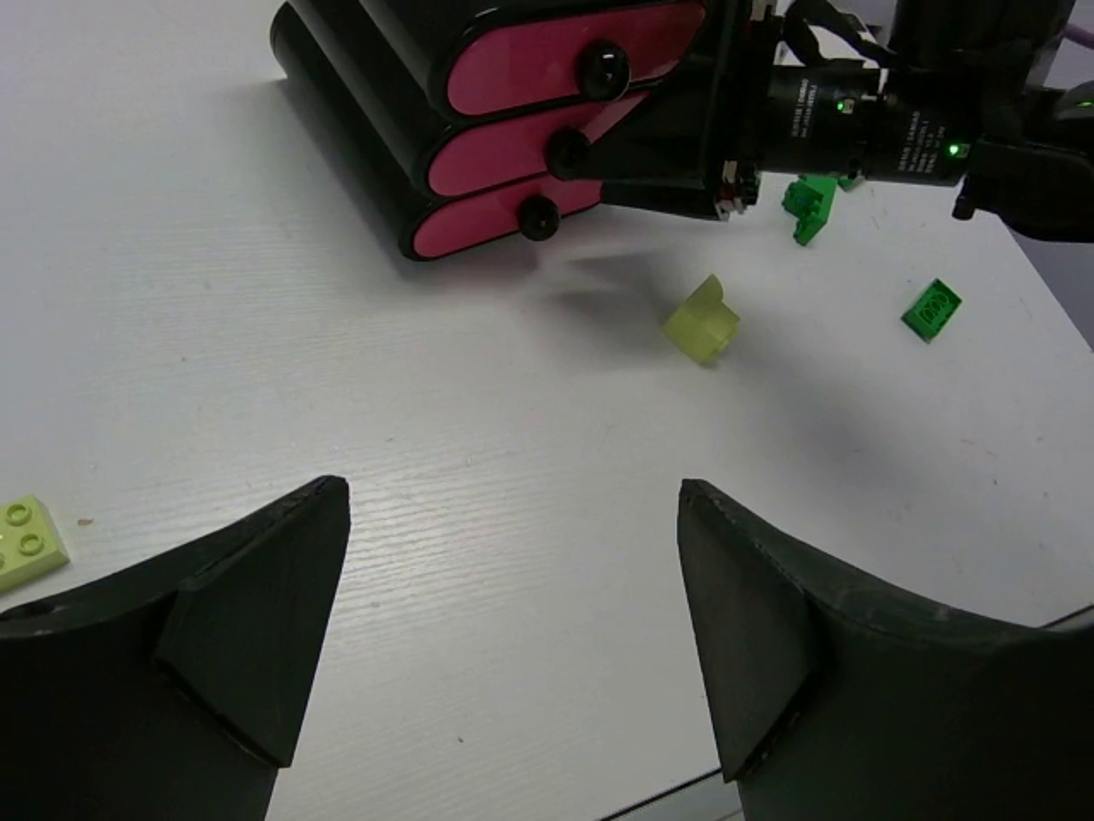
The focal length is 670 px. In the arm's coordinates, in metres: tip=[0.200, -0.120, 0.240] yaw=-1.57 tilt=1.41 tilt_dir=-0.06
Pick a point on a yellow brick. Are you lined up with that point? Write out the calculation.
Yellow brick: pixel (703, 320)
Spot straight below the gripper: (379, 662)
Gap right in the picture ≈ 0.191 m
Gap up in the picture ≈ 0.232 m
Picture right, in the arm's axes = (cos(yaw), sin(yaw)) = (cos(-1.57), sin(-1.57)) = (0.001, -1.000)
Picture up, in the arm's axes = (-sin(yaw), cos(yaw)) = (1.000, 0.001)
Move = gap right × picture right + gap up × picture up = 0.191 × (0.001, -1.000) + 0.232 × (1.000, 0.001) = (0.232, -0.191) m
New position = tip + move = (0.200, -0.120) + (0.232, -0.191) = (0.432, -0.311) m
Distance to move = √(0.232² + (-0.191)²) = 0.301 m
Lined up (within 0.02 m)? 0.301 ≥ 0.02, so no
